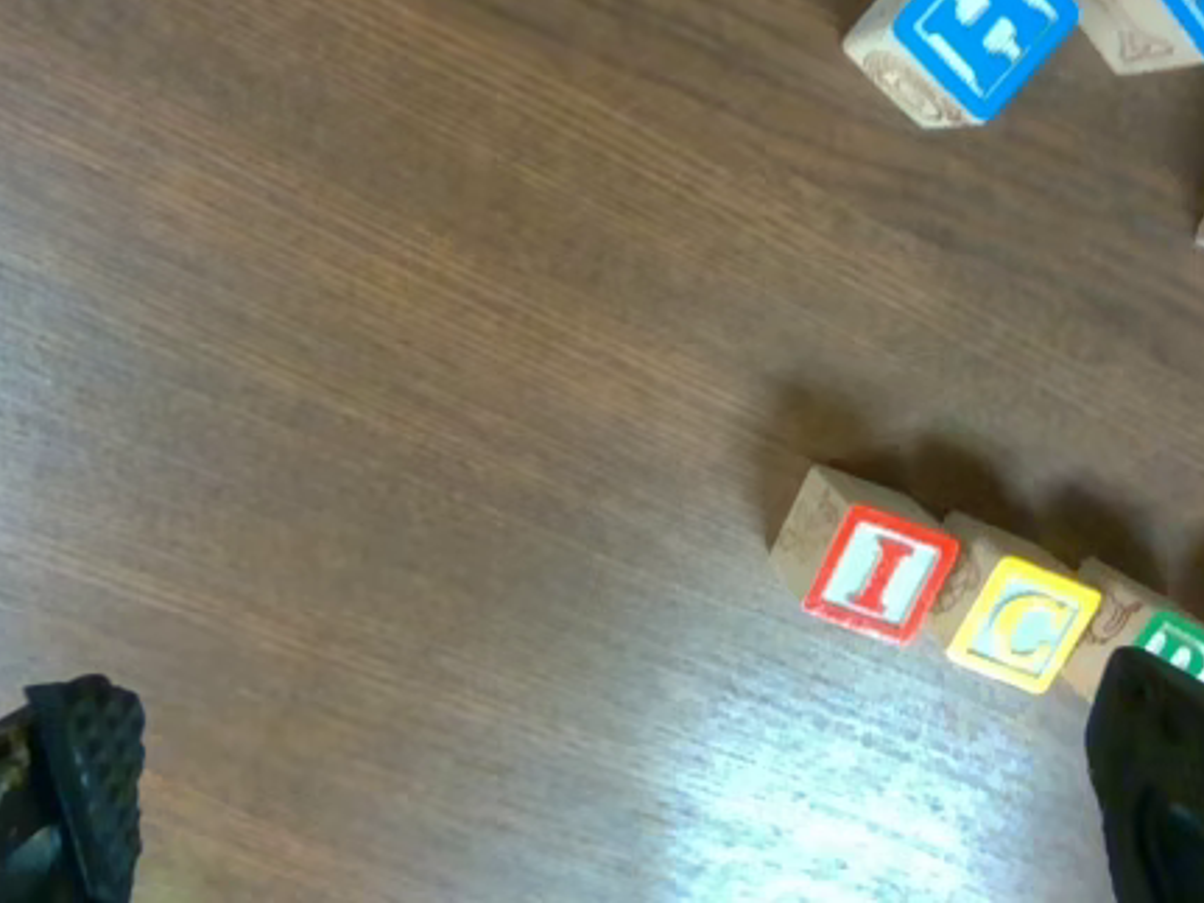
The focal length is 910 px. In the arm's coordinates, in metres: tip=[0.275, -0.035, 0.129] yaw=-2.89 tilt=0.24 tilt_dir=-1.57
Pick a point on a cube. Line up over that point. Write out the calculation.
Cube: at (962, 26)
Going straight down, the gripper lands at: (550, 412)
Offset right in the image: about 0.084 m
Offset up in the image: about 0.089 m
Image right, in the arm's axes = (cos(yaw), sin(yaw)) = (cos(-2.89), sin(-2.89)) = (-0.969, -0.249)
Image up, in the arm's axes = (-sin(yaw), cos(yaw)) = (0.249, -0.969)
Move = offset right * image right + offset up * image up = 0.084 * (-0.969, -0.249) + 0.089 * (0.249, -0.969) = (-0.059, -0.107) m
Goal = tip + move = (0.275, -0.035) + (-0.059, -0.107) = (0.216, -0.142) m
Distance to move = sqrt((-0.059)^2 + (-0.107)^2) = 0.122 m
Already lined up (within 0.02 m)? 0.122 >= 0.02, so no
